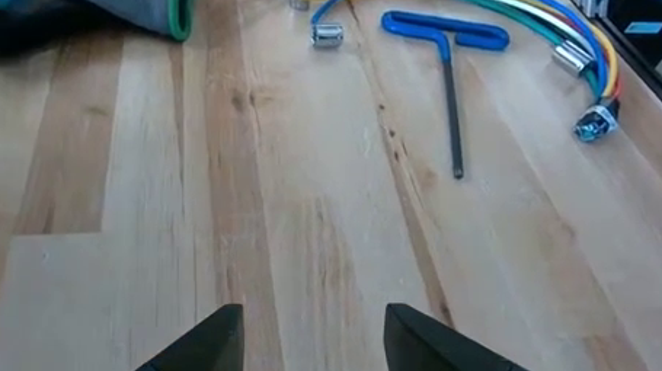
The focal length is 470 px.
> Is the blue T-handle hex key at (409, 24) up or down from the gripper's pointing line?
up
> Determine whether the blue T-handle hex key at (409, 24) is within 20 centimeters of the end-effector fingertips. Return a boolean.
false
